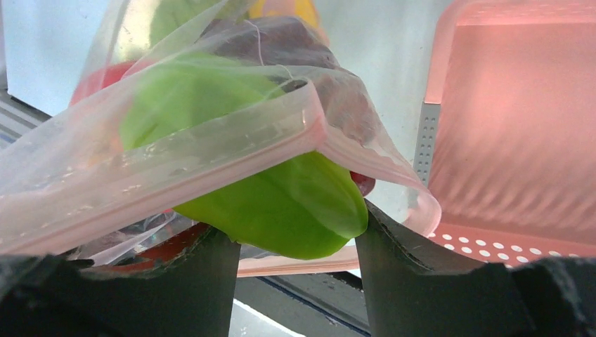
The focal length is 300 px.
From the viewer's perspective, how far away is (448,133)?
0.280 metres

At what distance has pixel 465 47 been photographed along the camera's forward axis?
25.3 cm

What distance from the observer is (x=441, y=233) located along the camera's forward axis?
30.5cm

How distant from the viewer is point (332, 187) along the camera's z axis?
0.101m

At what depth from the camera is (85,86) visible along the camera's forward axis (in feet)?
1.264

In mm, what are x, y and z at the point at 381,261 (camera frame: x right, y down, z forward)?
(28, 32, 104)

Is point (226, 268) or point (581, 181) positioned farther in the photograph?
point (581, 181)

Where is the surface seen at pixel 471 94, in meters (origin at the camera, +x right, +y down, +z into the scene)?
(0.150, -0.066, 0.263)

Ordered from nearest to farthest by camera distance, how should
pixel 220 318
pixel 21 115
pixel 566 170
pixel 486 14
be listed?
pixel 220 318, pixel 486 14, pixel 566 170, pixel 21 115

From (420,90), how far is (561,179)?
0.477 ft

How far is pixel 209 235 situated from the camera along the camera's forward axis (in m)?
0.098

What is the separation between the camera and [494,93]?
0.845ft

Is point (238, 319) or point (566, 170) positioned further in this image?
point (238, 319)

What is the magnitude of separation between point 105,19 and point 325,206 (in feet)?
1.270

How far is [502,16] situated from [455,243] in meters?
0.201

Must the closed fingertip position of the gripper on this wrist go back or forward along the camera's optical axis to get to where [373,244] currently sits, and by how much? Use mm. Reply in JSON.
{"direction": "back", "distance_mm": 34}

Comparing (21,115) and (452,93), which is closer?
(452,93)

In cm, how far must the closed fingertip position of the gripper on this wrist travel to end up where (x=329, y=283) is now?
26.4

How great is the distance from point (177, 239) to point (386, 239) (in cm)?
6.6

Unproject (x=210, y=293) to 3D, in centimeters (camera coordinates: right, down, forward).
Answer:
(-2.9, 4.0, 9.7)

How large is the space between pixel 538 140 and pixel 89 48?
0.493 meters

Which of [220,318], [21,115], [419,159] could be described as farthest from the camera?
[21,115]

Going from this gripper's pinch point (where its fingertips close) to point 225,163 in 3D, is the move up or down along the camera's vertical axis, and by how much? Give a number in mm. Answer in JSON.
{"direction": "up", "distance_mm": 19}

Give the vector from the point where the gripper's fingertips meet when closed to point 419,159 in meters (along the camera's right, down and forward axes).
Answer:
(0.086, -0.025, 0.065)

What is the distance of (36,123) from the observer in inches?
17.27

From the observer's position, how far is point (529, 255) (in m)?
0.266

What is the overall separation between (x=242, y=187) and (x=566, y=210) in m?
0.314
